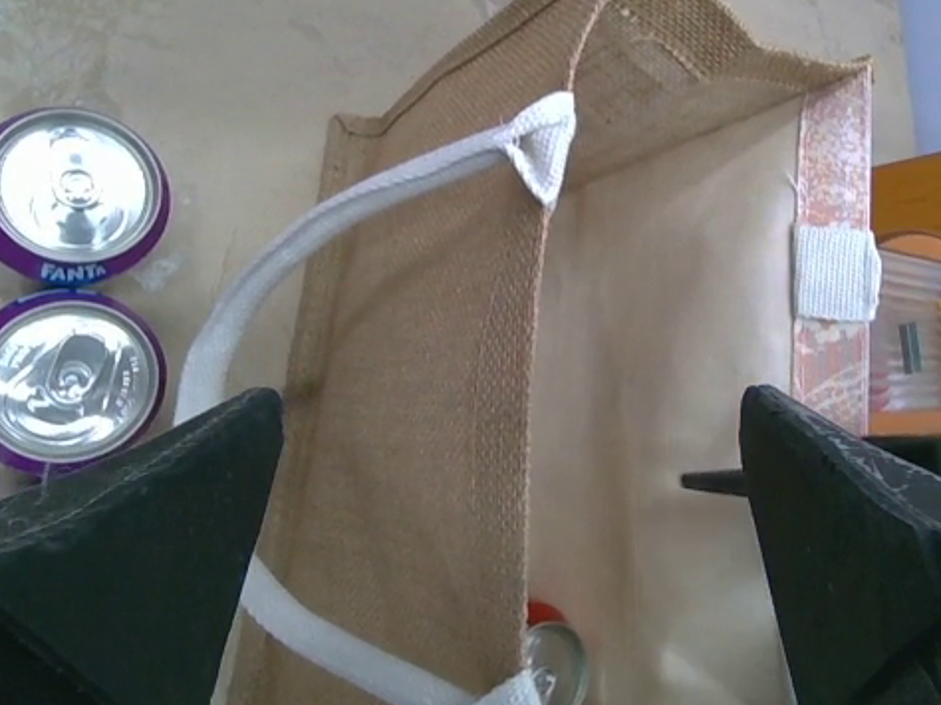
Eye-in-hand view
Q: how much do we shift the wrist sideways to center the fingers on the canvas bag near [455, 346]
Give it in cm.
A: left: 2.3 cm
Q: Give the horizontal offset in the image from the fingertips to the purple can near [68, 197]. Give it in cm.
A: left: 15.8 cm
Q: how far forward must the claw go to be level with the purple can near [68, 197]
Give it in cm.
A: 11.7 cm
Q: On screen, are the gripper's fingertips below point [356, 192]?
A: yes
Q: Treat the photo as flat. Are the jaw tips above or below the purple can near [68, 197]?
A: below
